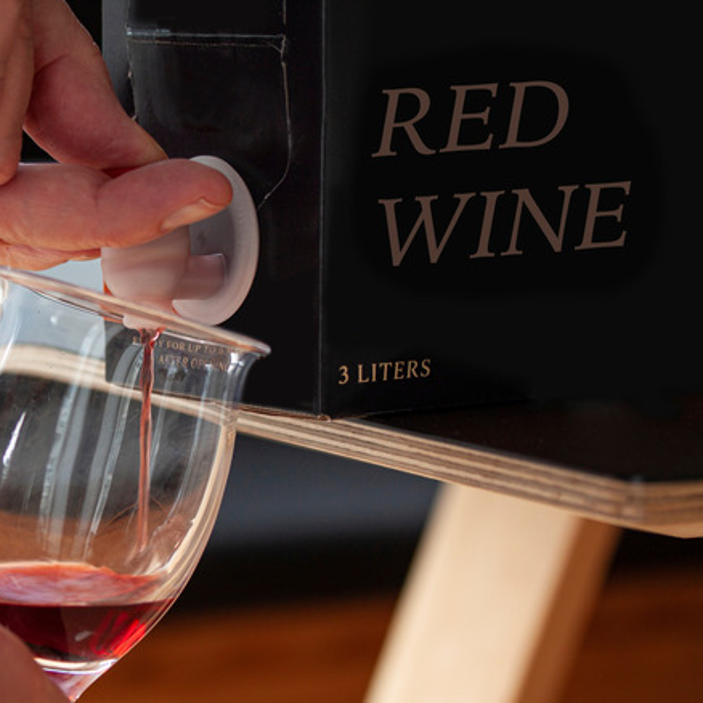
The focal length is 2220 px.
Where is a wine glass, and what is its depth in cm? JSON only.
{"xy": [84, 469], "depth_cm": 50.2}
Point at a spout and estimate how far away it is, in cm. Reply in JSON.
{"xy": [193, 260], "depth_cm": 57.4}
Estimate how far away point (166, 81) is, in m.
0.598
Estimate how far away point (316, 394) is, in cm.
57.0
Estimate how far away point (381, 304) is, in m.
0.572
